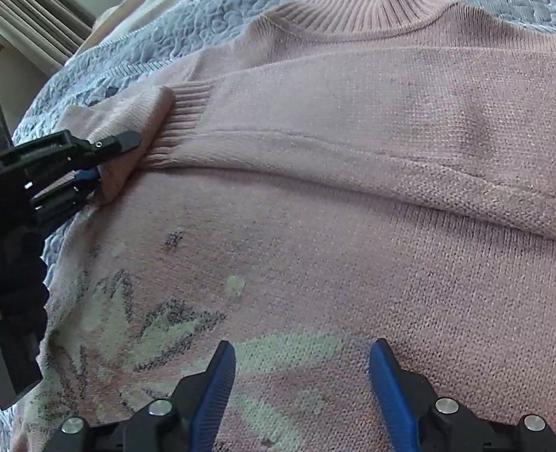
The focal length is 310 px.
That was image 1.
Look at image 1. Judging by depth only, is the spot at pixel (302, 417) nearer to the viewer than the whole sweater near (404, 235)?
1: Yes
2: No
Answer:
1
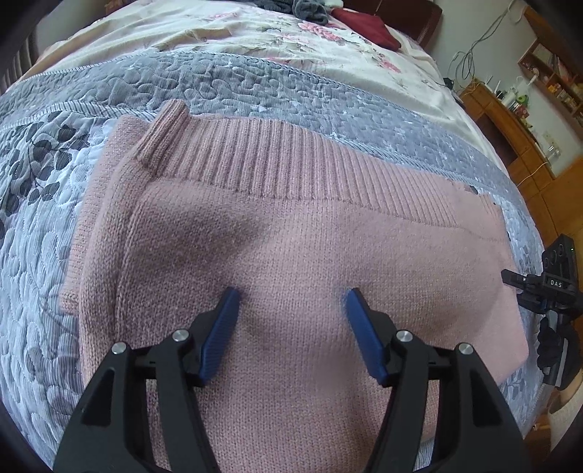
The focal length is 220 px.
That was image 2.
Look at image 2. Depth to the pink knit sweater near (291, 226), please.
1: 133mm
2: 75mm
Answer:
1
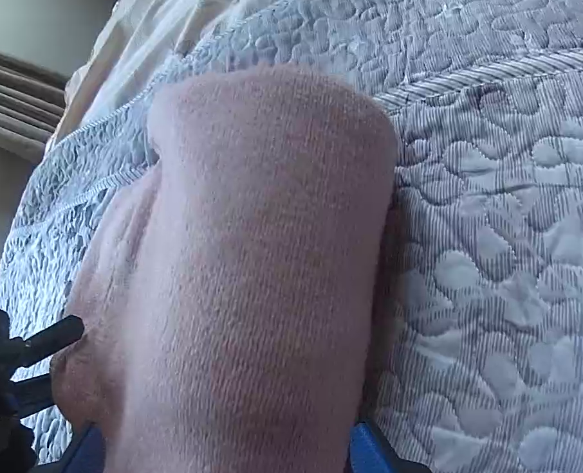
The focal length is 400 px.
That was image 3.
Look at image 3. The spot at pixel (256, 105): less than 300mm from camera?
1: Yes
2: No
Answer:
1
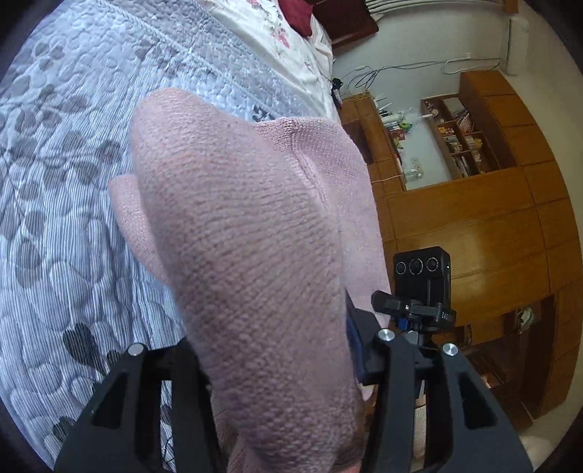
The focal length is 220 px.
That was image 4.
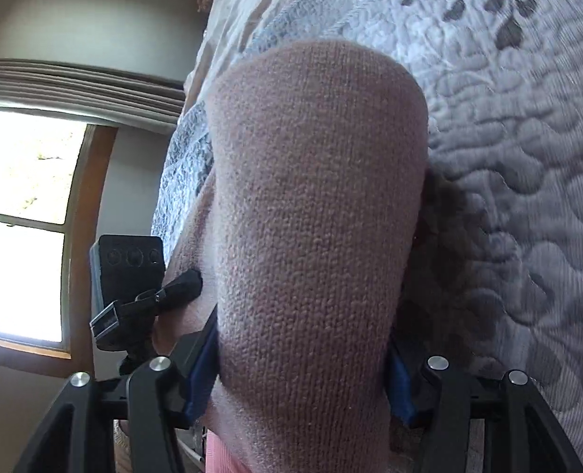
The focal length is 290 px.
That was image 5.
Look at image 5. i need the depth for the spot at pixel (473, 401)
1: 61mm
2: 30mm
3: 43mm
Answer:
1
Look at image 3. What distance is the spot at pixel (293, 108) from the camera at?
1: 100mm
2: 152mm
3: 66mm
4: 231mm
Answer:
2
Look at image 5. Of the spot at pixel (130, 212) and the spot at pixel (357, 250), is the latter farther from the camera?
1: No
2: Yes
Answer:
1
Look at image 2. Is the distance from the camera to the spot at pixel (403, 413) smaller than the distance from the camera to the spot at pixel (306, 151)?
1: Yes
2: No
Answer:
1
